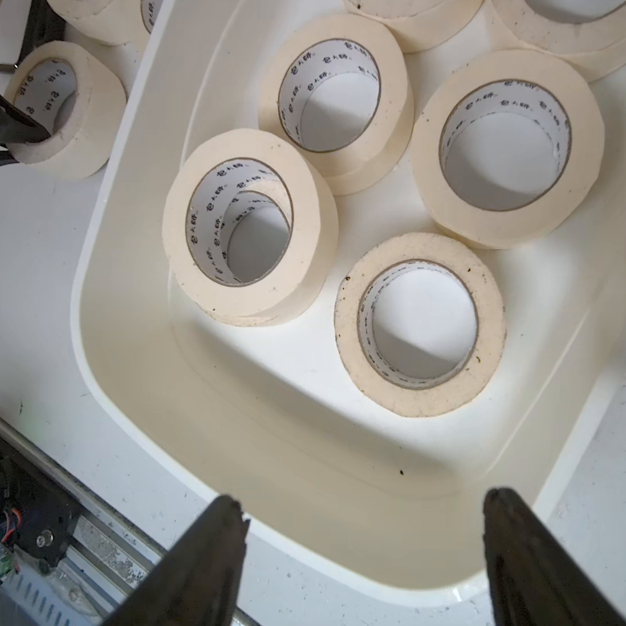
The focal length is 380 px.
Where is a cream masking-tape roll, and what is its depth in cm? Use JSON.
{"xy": [426, 13], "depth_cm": 26.6}
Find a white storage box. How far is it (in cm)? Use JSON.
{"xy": [361, 486], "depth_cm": 28.5}
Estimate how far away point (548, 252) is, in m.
0.268
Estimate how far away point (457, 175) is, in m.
0.288
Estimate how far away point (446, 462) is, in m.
0.279
